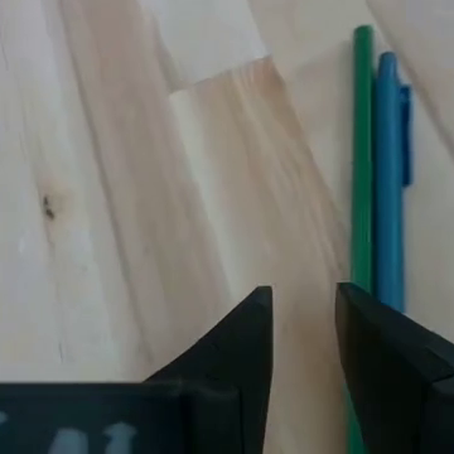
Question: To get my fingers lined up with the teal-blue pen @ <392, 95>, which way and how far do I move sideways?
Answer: It's 3 cm right.

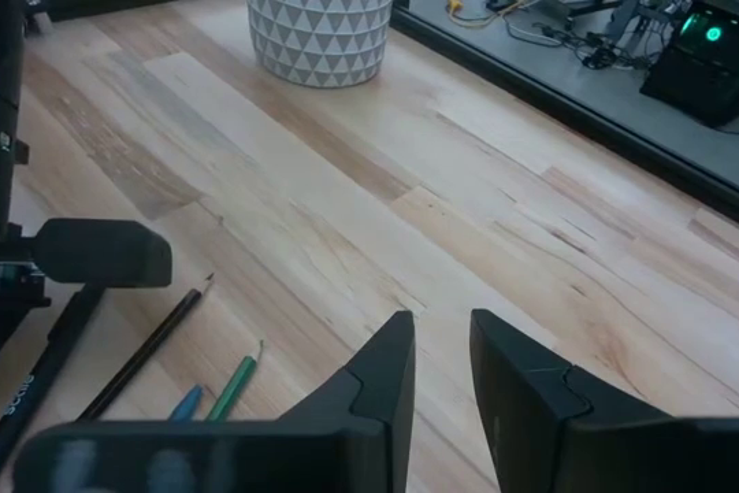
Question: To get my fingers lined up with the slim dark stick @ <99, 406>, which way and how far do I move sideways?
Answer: It's 15 cm left.

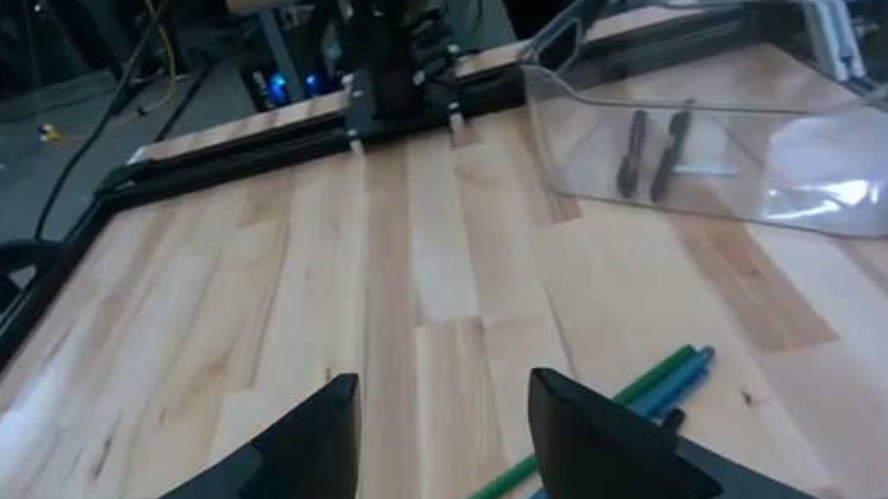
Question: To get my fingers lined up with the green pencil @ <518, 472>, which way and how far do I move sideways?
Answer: It's 5 cm right.

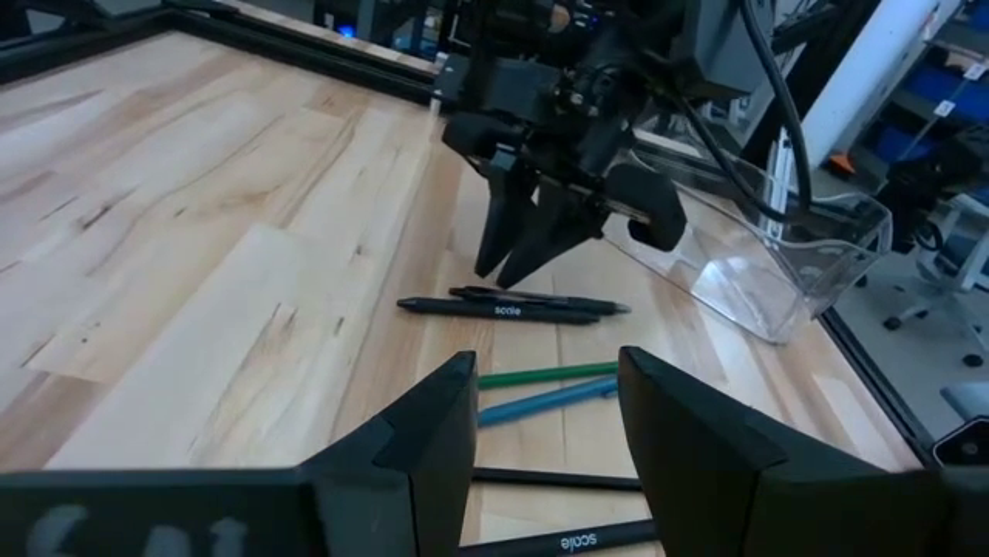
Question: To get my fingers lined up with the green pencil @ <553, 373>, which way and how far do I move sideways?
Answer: It's 2 cm right.

